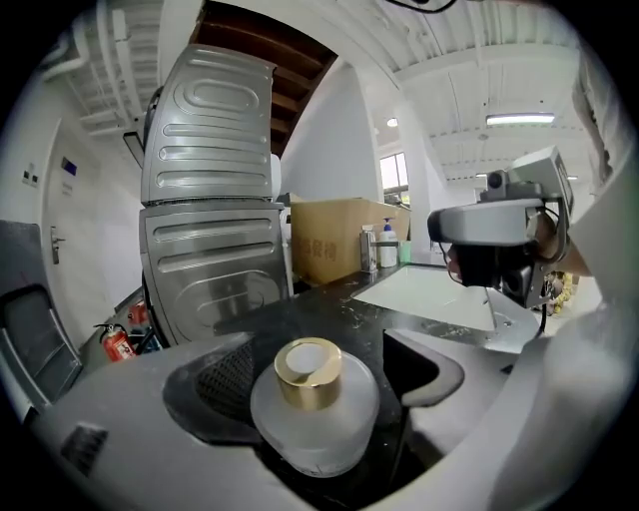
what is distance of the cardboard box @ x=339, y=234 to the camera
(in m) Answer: 0.636 metres
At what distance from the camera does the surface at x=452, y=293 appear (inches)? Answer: 11.0 inches
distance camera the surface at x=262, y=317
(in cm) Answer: 26.9 centimetres
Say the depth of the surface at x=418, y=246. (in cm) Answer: 159.4 centimetres
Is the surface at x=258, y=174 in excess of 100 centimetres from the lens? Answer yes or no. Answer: no
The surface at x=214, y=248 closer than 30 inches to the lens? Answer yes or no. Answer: yes
